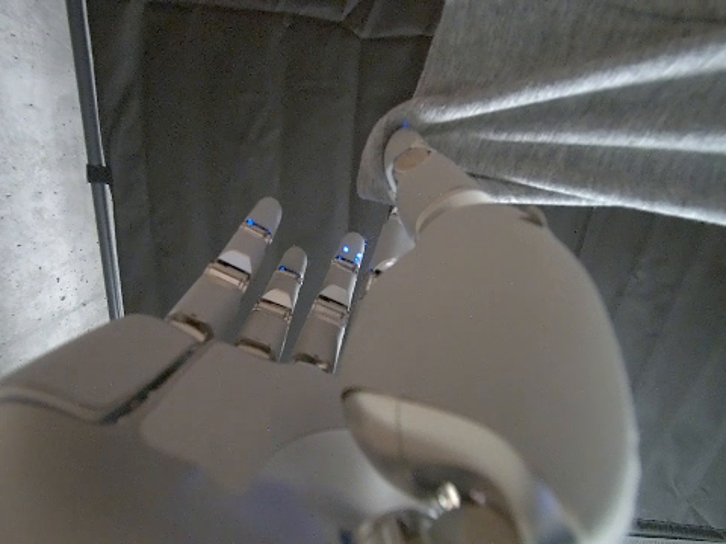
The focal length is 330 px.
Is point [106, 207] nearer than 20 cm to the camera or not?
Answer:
no
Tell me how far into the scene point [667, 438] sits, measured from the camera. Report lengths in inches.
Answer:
25.9 in
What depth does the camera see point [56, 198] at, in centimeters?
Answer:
52.6 cm
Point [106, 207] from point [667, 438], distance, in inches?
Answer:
41.0 in
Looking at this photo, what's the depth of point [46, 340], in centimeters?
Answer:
54.6 cm
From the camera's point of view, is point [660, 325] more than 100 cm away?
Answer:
no
